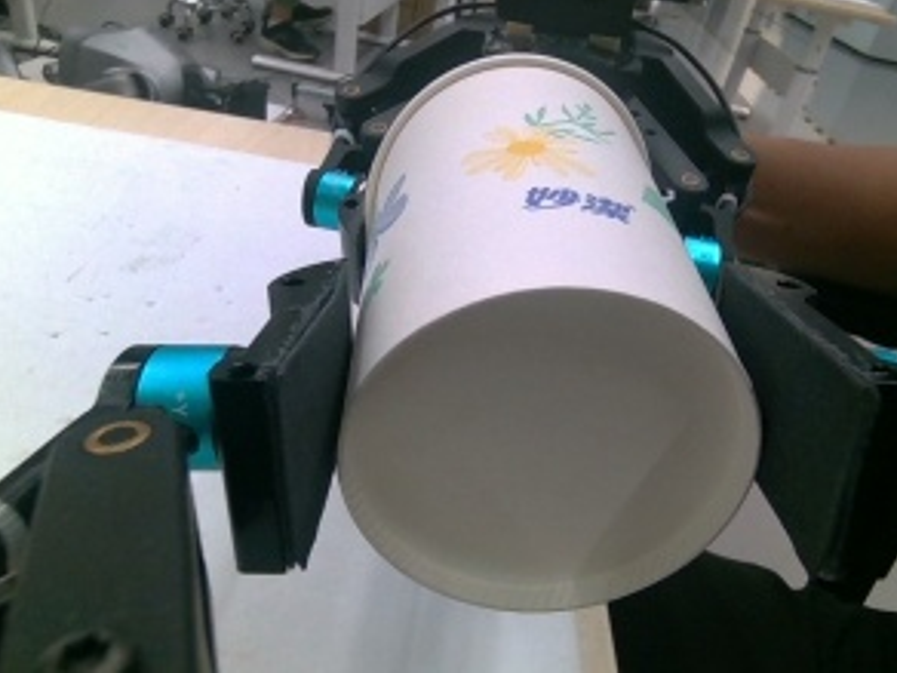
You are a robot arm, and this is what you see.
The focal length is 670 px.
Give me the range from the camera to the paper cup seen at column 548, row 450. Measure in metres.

The depth is 0.084 m.

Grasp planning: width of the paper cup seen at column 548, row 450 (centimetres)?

About 4.9 cm, judging by the image.

